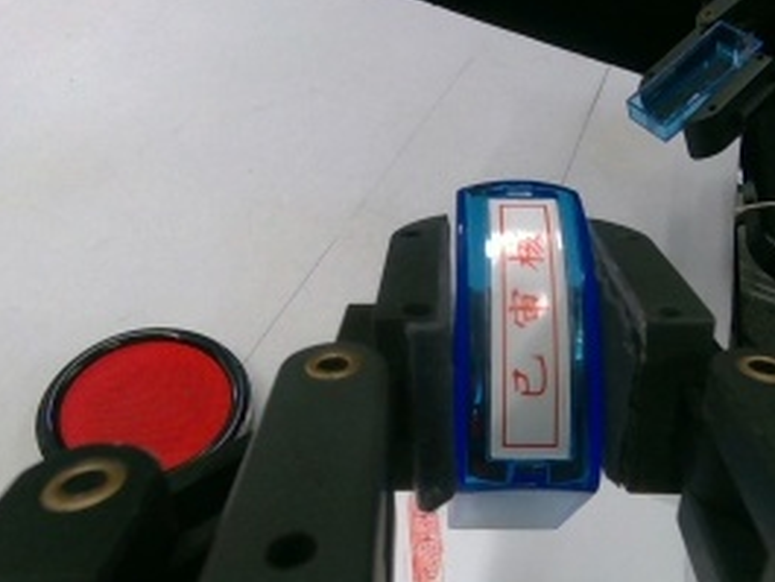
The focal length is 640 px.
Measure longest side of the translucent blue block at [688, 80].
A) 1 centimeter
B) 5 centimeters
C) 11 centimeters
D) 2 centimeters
B
